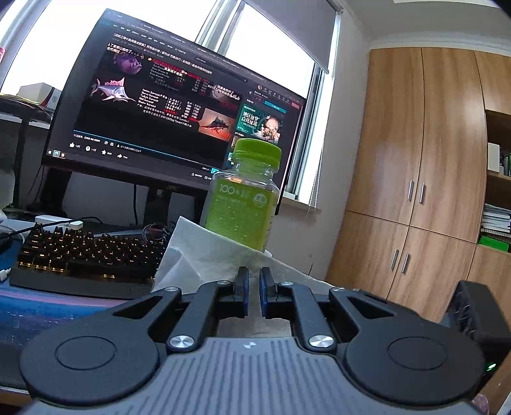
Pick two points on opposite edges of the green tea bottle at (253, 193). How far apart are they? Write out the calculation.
True size ≈ 5.1 cm
Endpoints: (211, 181), (277, 200)
Apparent size = √((277 − 211)² + (200 − 181)²) = 69 px
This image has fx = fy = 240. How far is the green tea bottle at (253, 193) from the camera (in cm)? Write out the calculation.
Depth = focal length × true size ÷ apparent size = 240 × 5.1 ÷ 69 = 17.7 cm
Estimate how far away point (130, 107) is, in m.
0.40
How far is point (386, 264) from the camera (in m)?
1.12
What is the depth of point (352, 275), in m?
1.23
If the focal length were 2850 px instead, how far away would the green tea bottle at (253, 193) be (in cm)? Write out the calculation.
Depth = focal length × true size ÷ apparent size = 2850 × 5.1 ÷ 69 = 210.7 cm
